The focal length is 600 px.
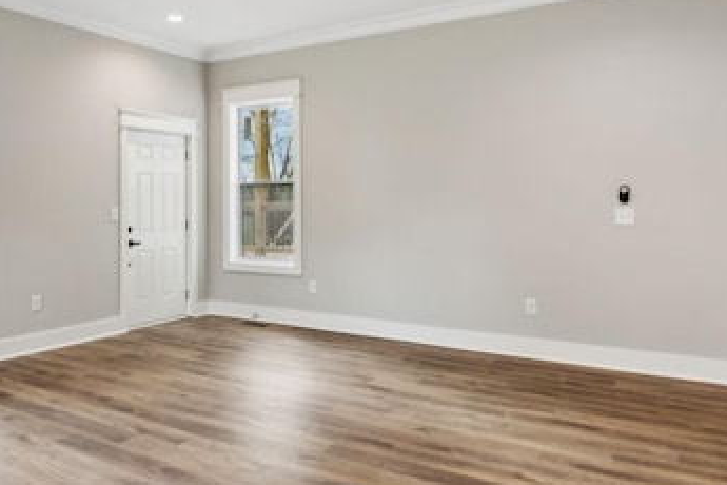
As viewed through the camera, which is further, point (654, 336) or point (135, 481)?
point (654, 336)

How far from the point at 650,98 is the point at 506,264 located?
1.63 meters

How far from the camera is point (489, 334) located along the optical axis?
17.6 ft

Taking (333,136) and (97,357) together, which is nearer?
(97,357)

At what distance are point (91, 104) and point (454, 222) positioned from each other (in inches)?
136

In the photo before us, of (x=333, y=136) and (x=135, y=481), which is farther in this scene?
(x=333, y=136)

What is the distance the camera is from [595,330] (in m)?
5.04

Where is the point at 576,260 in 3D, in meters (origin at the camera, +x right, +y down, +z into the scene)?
(1.62, 0.12, 5.06)

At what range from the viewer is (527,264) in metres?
5.22

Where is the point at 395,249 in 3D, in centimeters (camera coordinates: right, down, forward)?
(26, 5, 571)

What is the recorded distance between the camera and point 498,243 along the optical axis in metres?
5.30

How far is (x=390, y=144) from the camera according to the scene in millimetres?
5673

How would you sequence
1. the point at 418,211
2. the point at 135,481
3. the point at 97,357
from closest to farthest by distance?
the point at 135,481 → the point at 97,357 → the point at 418,211

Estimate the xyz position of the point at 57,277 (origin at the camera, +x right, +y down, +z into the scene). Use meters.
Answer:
(-2.69, 0.31, 4.95)

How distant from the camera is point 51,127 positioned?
4.81m

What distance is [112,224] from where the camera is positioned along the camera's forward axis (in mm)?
5444

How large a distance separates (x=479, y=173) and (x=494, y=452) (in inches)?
105

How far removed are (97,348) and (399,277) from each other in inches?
109

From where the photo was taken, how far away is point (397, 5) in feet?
17.1

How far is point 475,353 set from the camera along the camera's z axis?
5343mm

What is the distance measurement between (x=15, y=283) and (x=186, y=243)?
2046 mm

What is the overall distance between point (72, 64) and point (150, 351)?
265cm

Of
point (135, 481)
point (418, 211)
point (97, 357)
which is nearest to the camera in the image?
point (135, 481)
